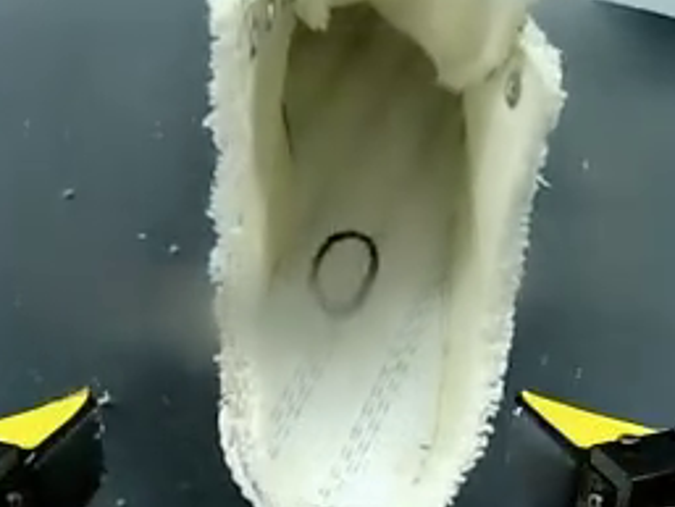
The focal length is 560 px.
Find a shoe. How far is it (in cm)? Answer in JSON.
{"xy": [374, 193], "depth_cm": 20.6}
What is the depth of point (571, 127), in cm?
25.2
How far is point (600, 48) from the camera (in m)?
0.289
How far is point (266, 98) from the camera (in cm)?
15.3
